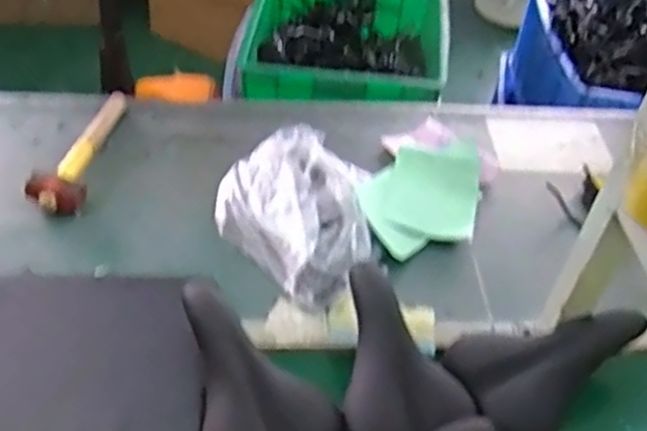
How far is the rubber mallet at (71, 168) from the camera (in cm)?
114.9
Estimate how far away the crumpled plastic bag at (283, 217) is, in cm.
106.0
